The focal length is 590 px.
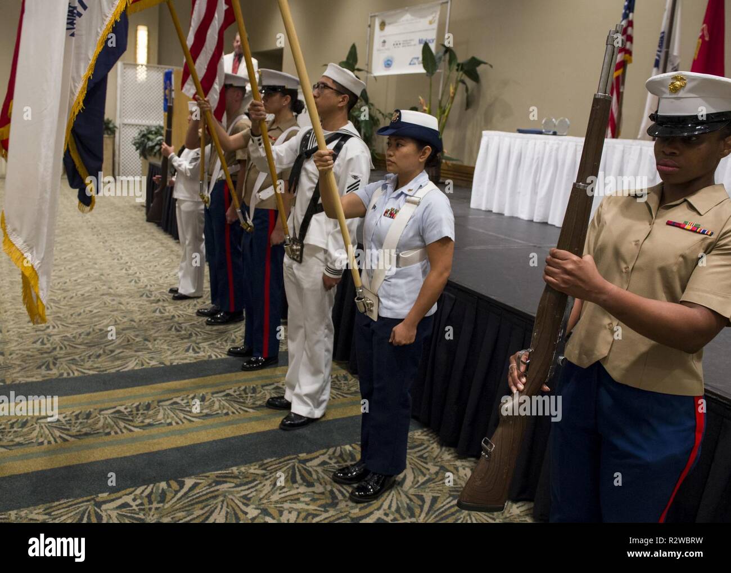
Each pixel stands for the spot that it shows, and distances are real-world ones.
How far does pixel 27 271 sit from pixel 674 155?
5.66 feet

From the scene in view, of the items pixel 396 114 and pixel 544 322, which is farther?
pixel 396 114

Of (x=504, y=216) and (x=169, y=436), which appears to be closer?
(x=169, y=436)

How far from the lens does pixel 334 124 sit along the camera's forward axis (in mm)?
2518

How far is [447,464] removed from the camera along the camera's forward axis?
2.49 m

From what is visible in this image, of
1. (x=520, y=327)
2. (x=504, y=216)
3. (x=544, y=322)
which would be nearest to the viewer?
(x=544, y=322)

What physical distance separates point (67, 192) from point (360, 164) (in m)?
8.98

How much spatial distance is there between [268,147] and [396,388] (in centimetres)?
120

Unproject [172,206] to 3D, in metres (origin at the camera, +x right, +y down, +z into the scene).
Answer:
(-2.21, -0.91, 6.83)

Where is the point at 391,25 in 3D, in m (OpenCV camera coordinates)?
(0.37, -3.74, 8.52)

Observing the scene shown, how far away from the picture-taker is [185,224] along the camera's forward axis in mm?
4355

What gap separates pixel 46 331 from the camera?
3.71m

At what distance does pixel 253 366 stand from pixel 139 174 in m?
9.90

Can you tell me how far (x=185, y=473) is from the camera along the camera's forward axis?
7.43 ft

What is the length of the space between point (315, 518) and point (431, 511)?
417 mm

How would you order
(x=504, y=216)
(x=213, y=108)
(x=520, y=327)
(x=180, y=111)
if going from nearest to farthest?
(x=520, y=327), (x=213, y=108), (x=504, y=216), (x=180, y=111)

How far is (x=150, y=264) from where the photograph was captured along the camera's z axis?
559 cm

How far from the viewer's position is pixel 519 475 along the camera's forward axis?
225cm

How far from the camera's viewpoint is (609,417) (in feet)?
4.24

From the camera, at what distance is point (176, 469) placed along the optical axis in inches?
90.0

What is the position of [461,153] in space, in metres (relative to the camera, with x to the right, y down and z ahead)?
(1.28, -1.78, 7.96)

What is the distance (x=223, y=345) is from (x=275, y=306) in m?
0.66

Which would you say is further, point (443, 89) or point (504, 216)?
point (443, 89)
